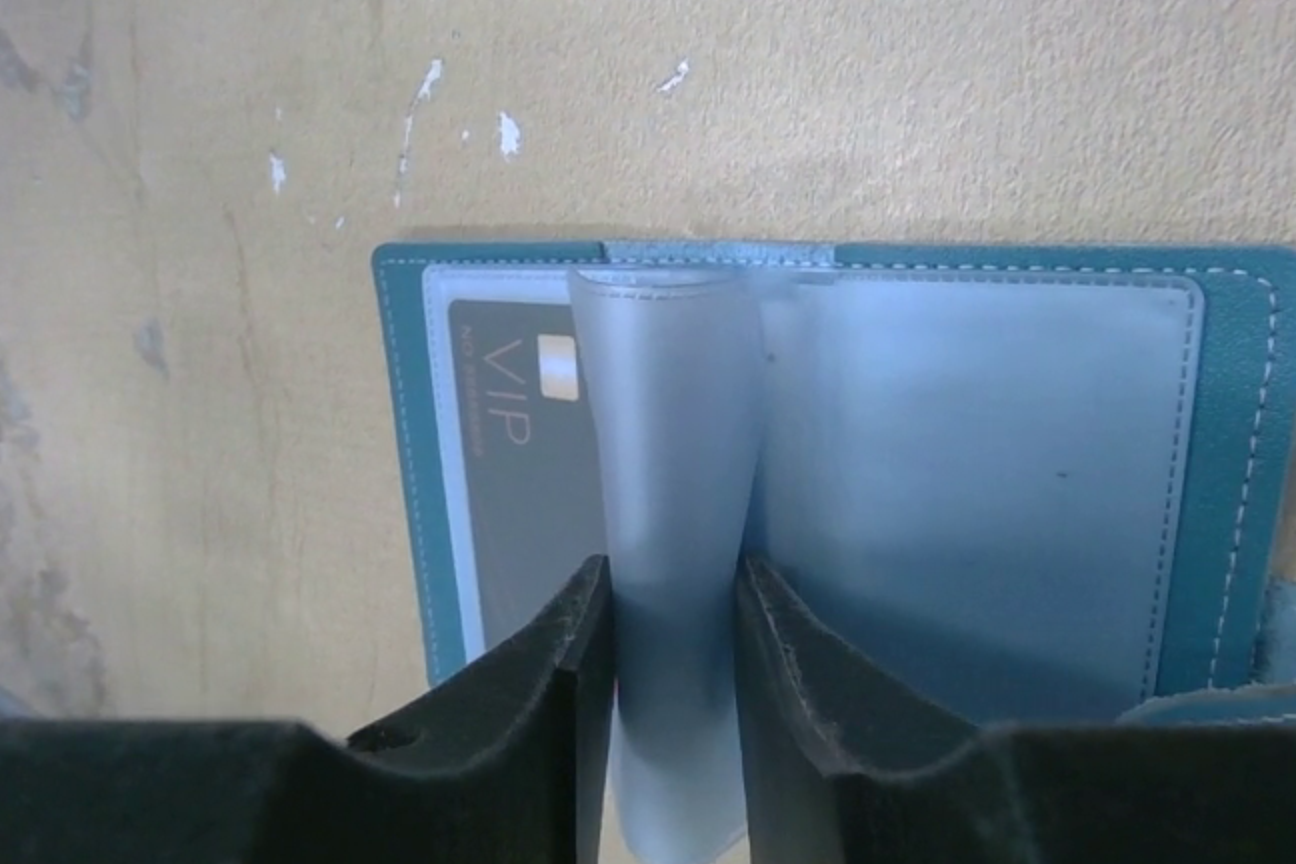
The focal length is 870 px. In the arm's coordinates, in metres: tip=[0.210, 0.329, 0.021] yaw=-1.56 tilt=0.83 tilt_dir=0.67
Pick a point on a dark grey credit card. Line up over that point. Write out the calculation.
Dark grey credit card: at (529, 435)
Going straight down, the gripper lands at: (711, 553)
Gap right in the picture ≈ -0.033 m
Gap up in the picture ≈ 0.019 m
Picture right, in the arm's axes = (cos(yaw), sin(yaw)) = (cos(-1.56), sin(-1.56)) = (0.011, -1.000)
Picture up, in the arm's axes = (-sin(yaw), cos(yaw)) = (1.000, 0.011)
Move = gap right · picture right + gap up · picture up = -0.033 · (0.011, -1.000) + 0.019 · (1.000, 0.011) = (0.019, 0.033) m
Goal = tip + move = (0.210, 0.329) + (0.019, 0.033) = (0.229, 0.362) m
Length of the move = √(0.019² + 0.033²) = 0.038 m
Lined up before moving (within 0.02 m)? 0.038 ≥ 0.02, so no
